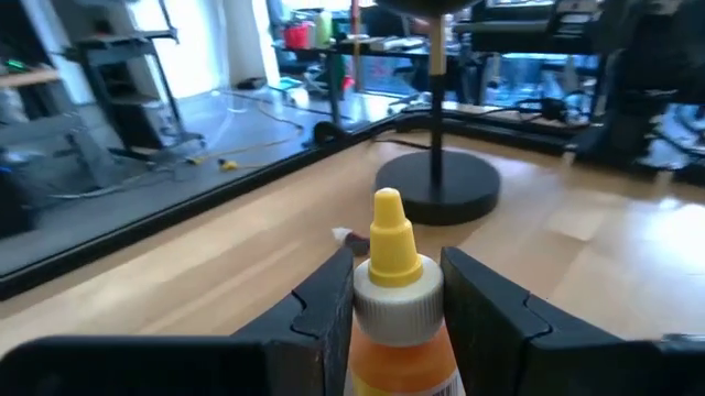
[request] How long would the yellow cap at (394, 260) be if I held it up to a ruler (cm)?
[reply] 2.6 centimetres
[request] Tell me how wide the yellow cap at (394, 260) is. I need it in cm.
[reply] 1.1 centimetres
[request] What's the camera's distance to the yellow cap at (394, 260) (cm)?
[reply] 9.4 centimetres
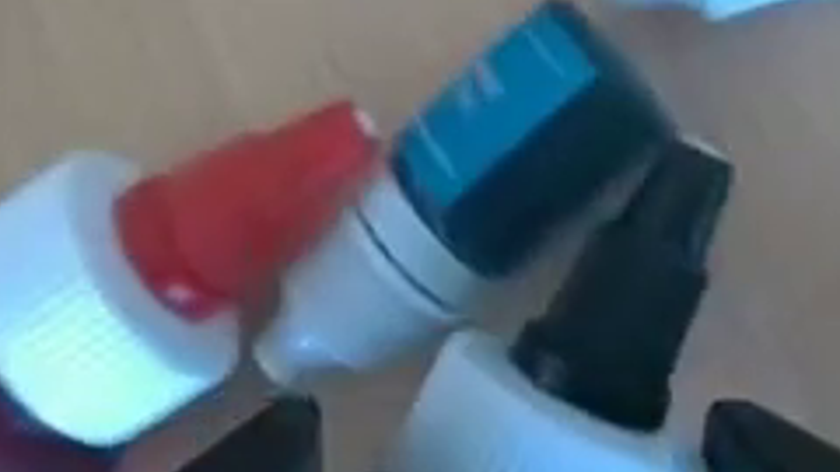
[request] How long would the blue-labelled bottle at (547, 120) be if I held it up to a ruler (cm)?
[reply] 4.6 centimetres
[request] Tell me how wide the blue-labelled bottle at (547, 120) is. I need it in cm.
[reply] 1.4 centimetres
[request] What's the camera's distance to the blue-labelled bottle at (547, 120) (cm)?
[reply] 9.5 centimetres
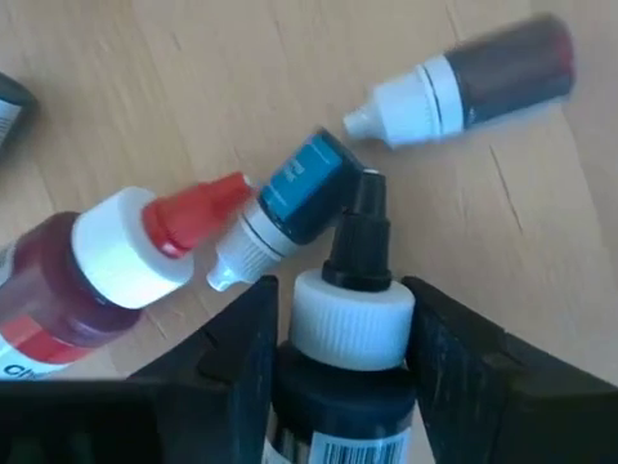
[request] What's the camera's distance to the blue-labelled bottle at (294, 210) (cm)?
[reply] 8.6 centimetres
